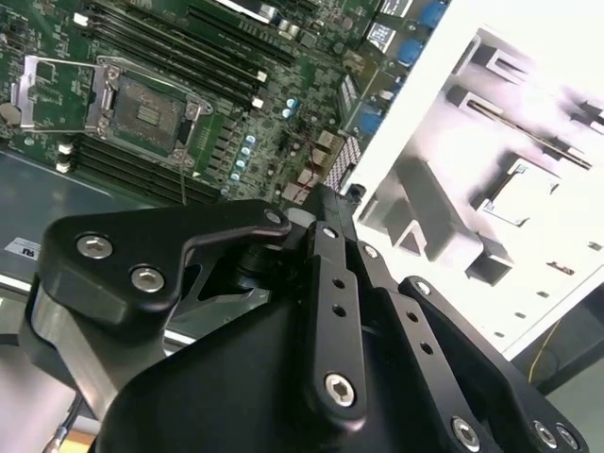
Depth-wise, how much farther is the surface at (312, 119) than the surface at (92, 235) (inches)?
9.8 inches
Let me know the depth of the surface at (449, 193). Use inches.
15.0 inches
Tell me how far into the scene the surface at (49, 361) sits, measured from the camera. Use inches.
3.1 inches
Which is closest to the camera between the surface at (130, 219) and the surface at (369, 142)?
the surface at (130, 219)
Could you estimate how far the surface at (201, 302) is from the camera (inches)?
4.0 inches
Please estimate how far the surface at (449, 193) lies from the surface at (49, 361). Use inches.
14.6 inches
